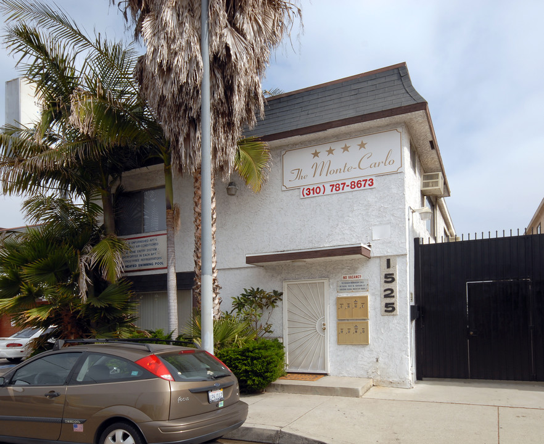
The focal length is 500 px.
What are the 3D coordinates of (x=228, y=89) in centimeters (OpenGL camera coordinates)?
(-87, 265, -994)

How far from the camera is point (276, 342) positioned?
9.91m

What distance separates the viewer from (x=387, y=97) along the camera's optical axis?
10.0 meters

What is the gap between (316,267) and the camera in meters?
10.6

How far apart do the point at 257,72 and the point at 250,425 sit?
6.90 metres

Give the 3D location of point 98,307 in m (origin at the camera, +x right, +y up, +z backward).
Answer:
(-3.86, -1.90, -11.07)

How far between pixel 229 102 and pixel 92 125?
2852 millimetres

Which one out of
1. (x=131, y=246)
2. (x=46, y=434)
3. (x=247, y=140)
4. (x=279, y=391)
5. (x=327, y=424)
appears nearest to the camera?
(x=46, y=434)

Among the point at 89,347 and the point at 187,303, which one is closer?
the point at 89,347

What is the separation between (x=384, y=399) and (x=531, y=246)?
4.32 m

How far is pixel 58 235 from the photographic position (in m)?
12.1

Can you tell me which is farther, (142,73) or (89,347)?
(142,73)

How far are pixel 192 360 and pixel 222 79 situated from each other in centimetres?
594

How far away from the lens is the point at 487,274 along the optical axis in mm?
10133

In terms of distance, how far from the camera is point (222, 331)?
31.2 feet

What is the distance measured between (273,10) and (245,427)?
8.10 m

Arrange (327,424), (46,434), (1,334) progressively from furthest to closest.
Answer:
(1,334), (327,424), (46,434)

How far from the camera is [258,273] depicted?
36.8 ft

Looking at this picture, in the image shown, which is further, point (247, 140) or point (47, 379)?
point (247, 140)

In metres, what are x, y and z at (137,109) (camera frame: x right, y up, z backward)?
(-3.02, 2.53, -11.20)

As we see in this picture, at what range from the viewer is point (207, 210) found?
7.96m

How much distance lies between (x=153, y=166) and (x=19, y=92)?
771 centimetres

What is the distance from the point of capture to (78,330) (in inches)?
436
